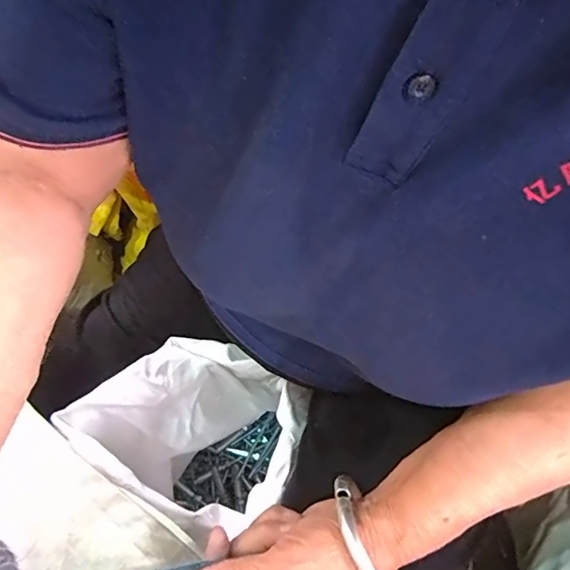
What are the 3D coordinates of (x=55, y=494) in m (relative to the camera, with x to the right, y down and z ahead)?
(-0.166, 0.152, 0.334)

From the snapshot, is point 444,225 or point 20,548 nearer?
point 444,225

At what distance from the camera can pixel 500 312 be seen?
0.237m

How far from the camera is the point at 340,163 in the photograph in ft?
0.717

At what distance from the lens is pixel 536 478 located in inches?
11.21

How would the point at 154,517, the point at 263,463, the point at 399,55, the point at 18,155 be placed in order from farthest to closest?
the point at 263,463
the point at 154,517
the point at 18,155
the point at 399,55

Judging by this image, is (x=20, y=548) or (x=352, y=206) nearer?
(x=352, y=206)

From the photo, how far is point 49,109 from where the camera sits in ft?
0.752

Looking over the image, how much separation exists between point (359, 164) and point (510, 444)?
0.663 feet

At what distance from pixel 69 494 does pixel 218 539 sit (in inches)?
4.66

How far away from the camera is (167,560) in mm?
318

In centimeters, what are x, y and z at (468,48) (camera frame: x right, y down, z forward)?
(6.6, -8.5, 16.5)

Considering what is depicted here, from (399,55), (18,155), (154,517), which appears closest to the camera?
(399,55)

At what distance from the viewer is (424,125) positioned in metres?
0.191

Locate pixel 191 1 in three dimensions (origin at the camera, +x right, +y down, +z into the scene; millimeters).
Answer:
(-38, -116, 188)

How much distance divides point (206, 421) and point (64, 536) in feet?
0.831

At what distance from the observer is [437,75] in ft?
0.575

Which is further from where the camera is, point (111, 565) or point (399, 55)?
point (111, 565)

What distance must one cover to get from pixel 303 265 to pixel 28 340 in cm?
17.6

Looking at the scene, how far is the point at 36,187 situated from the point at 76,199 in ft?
0.097

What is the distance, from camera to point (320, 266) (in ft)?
0.860

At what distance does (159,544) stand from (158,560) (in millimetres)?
11

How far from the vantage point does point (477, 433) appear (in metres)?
0.303
